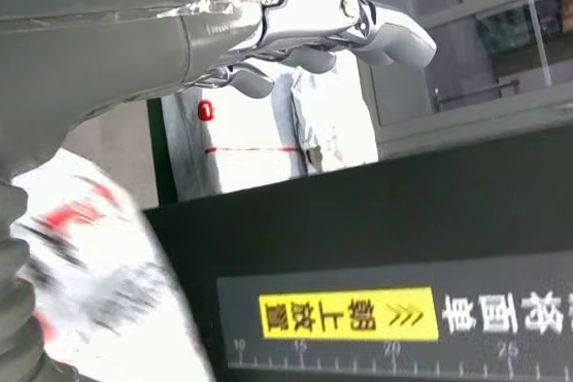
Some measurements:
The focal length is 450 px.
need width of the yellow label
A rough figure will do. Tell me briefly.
I'd estimate 23mm.
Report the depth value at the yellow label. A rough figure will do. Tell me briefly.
203mm.
